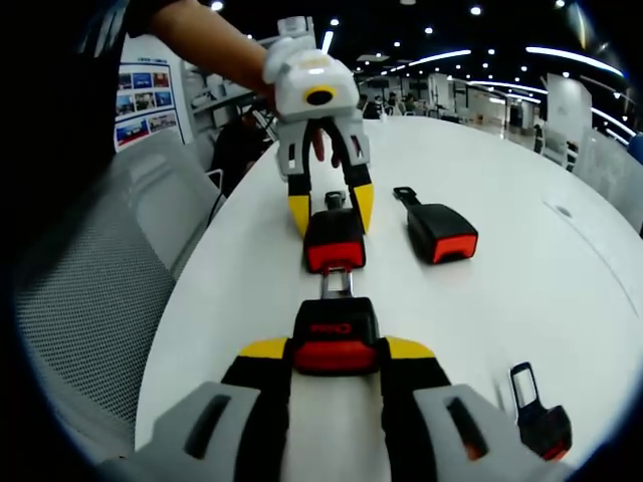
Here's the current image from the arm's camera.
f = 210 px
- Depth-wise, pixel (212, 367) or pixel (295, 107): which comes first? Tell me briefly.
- Pixel (212, 367), by the look of it.
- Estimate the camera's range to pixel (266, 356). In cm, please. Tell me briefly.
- I'd estimate 8.2 centimetres.
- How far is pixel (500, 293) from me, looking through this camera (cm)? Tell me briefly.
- Looks like 13.1 centimetres.
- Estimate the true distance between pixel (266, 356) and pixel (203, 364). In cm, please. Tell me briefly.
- 8.7 centimetres or so.
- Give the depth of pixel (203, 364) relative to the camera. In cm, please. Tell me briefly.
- Around 12.0 centimetres.
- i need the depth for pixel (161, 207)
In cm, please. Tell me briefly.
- Maybe 26.6 centimetres.
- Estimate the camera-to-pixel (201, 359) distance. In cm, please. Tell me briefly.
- About 12.3 centimetres from the camera.
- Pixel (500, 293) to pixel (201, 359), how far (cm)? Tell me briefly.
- That's roughly 24.6 centimetres.
